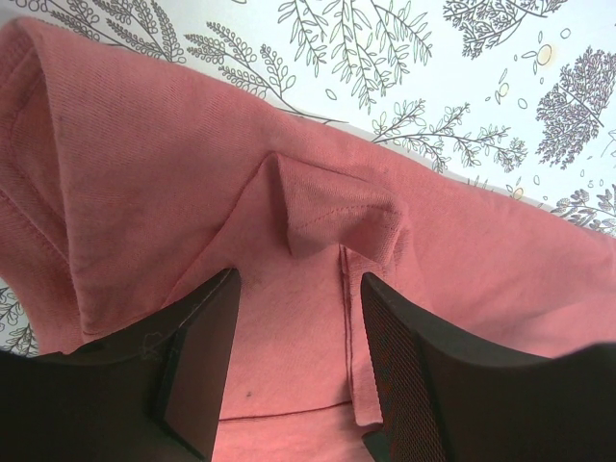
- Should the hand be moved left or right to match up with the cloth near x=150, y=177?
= left
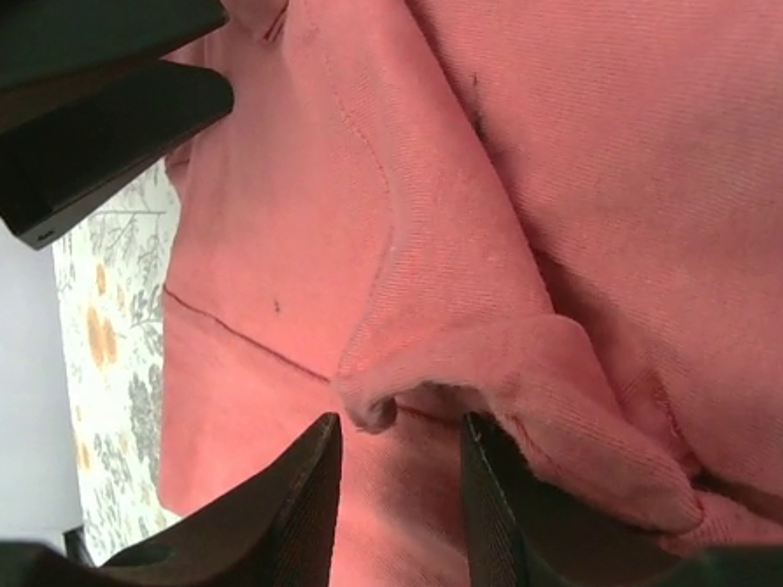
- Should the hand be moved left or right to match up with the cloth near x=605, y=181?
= right
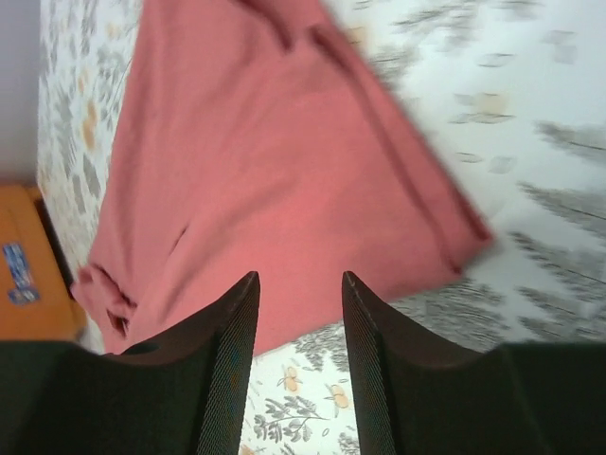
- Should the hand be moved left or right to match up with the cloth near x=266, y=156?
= left
